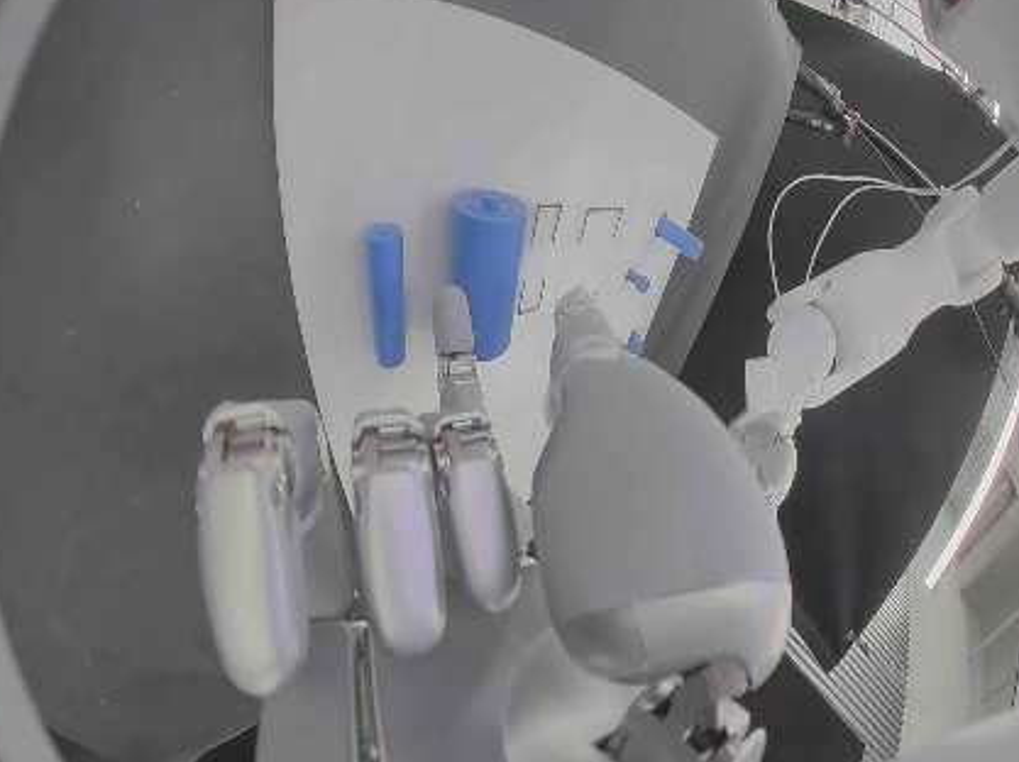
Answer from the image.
Query: How wide must the gripper open to fit around the thick blue cylinder?
Result: 2.8 cm
Query: From the thick blue cylinder, how far is the thinner blue peg?
Result: 4.2 cm
Query: From this vantage point, how far off is the thinner blue peg?
Result: 12.0 cm
Query: How far away does the thick blue cylinder sit from the point where this was shot?
Result: 13.2 cm
